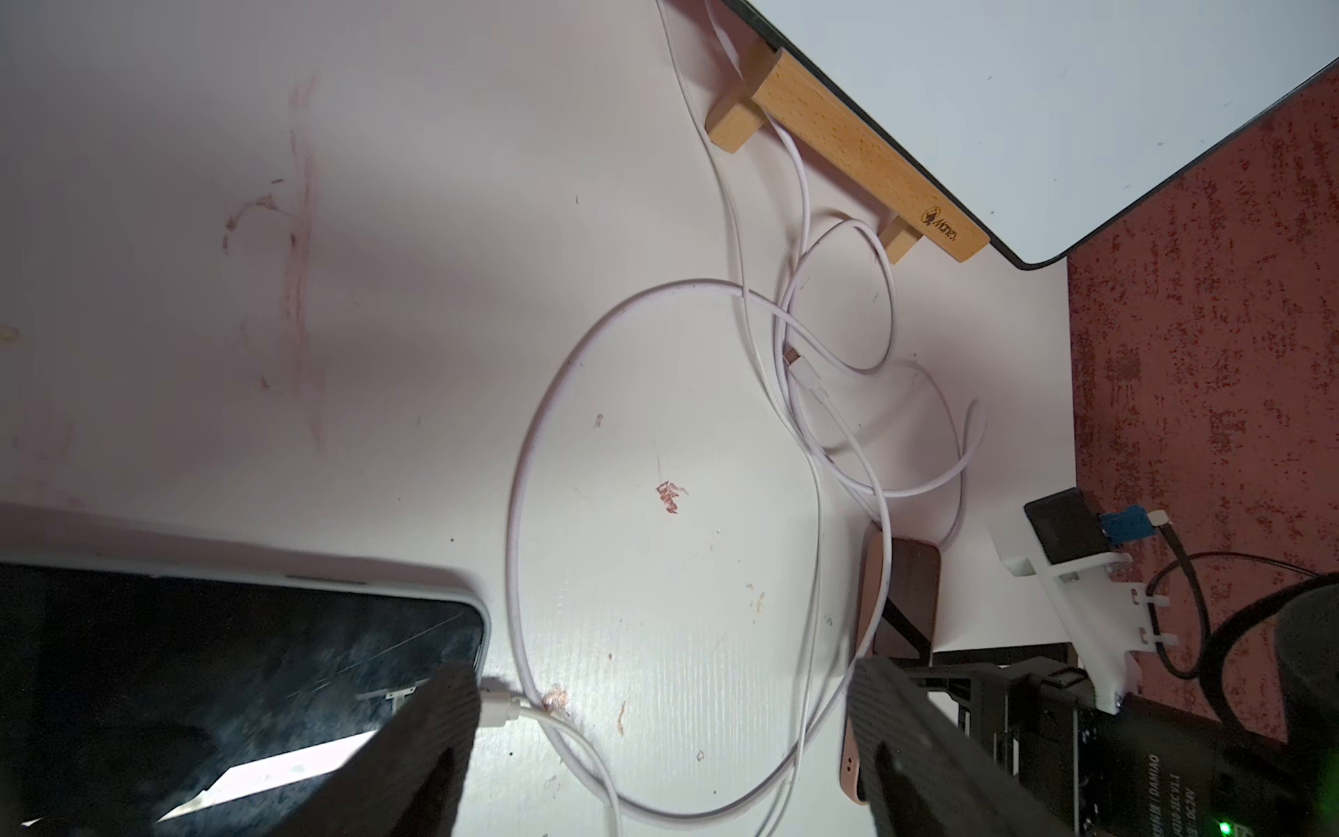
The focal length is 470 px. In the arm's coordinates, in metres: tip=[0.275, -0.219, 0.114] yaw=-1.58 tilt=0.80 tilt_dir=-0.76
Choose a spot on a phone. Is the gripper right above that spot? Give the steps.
Phone: pixel (904, 635)
Going straight down, the gripper lands at: (512, 576)
Error right in the picture ~ 0.254 m
Error up in the picture ~ -0.070 m
Picture right, in the arm's axes = (cos(yaw), sin(yaw)) = (cos(-1.58), sin(-1.58)) = (-0.009, -1.000)
Picture up, in the arm's axes = (-sin(yaw), cos(yaw)) = (1.000, -0.009)
Move = error right * picture right + error up * picture up = 0.254 * (-0.009, -1.000) + (-0.070) * (1.000, -0.009) = (-0.072, -0.253) m
New position = tip + move = (0.275, -0.219) + (-0.072, -0.253) = (0.203, -0.472) m
Length of the move = sqrt((-0.072)**2 + (-0.253)**2) = 0.263 m
Lined up (within 0.02 m)? 0.263 >= 0.02, so no
